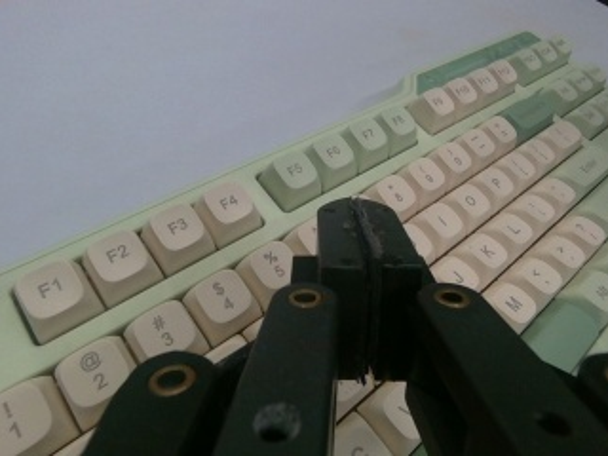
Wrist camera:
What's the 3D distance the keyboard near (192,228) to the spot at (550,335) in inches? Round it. 5
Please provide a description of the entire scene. A keyboard with cream and green keys rests diagonally on a plain, pale surface. A dark gripper with brass-coloured rings at its joints extends from the bottom of the view and partly covers the keys.
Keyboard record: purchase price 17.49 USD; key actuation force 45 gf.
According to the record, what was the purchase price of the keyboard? The purchase price of the keyboard was 17.49 USD.
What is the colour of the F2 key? The F2 key is cream.
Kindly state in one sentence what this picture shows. The picture shows a dark robotic gripper positioned over a pastel-coloured keyboard on a plain, light surface.
